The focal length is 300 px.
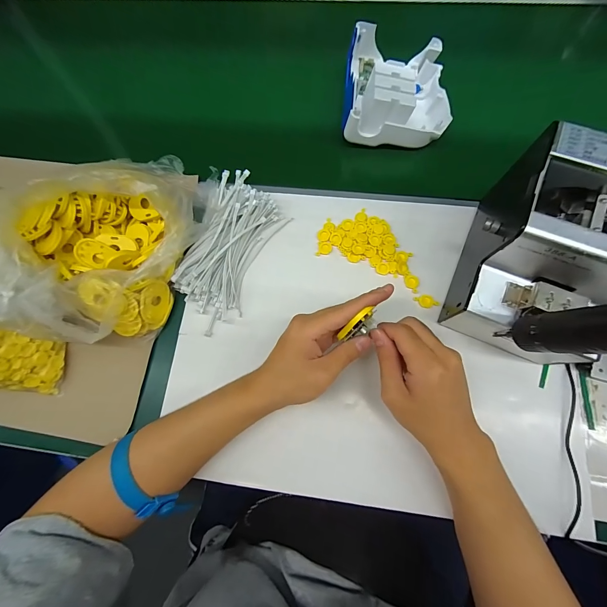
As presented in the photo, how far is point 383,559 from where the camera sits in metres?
0.417

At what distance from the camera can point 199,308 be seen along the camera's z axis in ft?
1.265

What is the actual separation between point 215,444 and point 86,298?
0.703 ft

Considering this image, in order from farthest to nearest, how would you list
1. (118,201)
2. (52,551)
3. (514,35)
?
(514,35) > (118,201) > (52,551)

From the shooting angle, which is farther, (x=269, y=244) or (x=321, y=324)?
(x=269, y=244)

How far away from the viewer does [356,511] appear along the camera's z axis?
0.418 meters

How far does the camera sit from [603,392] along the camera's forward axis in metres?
0.356

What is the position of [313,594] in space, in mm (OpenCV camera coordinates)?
(10, 331, 351)

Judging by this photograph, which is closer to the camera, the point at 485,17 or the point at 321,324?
the point at 321,324

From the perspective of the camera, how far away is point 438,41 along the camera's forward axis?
17.97 inches

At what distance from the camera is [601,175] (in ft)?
0.895

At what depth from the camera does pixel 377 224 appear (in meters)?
0.415

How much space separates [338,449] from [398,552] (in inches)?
7.37

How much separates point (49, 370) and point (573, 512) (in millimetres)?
599

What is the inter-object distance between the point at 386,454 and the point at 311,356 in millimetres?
174

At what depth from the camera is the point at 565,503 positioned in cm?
32.5

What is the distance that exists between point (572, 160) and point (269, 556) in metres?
0.536

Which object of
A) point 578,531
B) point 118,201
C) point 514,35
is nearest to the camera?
point 578,531

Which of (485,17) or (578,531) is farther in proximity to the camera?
(485,17)

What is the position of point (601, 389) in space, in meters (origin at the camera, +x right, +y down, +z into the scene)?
(0.339, 0.097, 0.356)

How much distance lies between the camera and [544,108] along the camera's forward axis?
68.5 cm

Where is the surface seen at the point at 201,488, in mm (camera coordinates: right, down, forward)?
(-181, 325, 535)

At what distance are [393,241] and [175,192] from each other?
0.288 metres
